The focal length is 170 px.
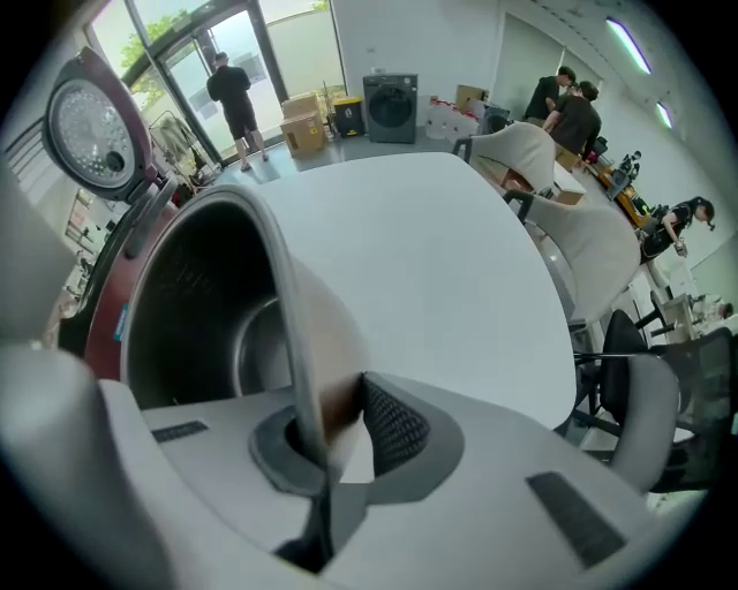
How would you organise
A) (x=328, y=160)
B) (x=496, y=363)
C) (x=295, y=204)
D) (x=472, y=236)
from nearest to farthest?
(x=496, y=363), (x=472, y=236), (x=295, y=204), (x=328, y=160)

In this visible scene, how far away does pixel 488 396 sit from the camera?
163mm

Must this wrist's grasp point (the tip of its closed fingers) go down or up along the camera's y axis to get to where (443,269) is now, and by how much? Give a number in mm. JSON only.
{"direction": "up", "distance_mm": 81}

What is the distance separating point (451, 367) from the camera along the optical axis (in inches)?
7.26

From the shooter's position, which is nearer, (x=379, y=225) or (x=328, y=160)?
(x=379, y=225)

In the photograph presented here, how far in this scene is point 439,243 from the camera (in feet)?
0.828

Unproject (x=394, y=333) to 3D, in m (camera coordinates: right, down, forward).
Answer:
(0.034, 0.055, 0.208)

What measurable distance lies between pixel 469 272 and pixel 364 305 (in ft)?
0.517

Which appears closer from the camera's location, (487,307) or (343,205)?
(487,307)

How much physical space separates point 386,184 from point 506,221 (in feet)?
0.793

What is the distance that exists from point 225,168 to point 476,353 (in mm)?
4216

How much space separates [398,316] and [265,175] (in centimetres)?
265.9

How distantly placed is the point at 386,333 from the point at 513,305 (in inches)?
7.27

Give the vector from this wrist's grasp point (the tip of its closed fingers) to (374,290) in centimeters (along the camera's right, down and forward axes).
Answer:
(1.7, -5.0, 12.7)

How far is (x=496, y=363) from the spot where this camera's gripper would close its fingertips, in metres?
0.186

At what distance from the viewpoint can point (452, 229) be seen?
260mm

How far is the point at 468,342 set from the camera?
0.192 m

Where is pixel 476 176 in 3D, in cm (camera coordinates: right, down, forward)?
(24.8, -25.4, 31.4)

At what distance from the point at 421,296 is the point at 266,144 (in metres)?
3.739

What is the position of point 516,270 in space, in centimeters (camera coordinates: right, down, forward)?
(23.2, -2.9, 22.1)

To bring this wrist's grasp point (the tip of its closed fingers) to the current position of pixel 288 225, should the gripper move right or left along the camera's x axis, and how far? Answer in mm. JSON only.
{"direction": "left", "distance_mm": 141}

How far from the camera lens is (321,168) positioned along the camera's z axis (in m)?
0.373

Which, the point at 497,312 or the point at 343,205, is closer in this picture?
the point at 497,312

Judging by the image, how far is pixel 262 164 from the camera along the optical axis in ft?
6.769

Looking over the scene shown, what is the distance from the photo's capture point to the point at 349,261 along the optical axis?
0.841 ft

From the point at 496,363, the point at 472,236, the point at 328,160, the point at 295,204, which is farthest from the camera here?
the point at 328,160

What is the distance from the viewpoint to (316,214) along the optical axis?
0.305 m
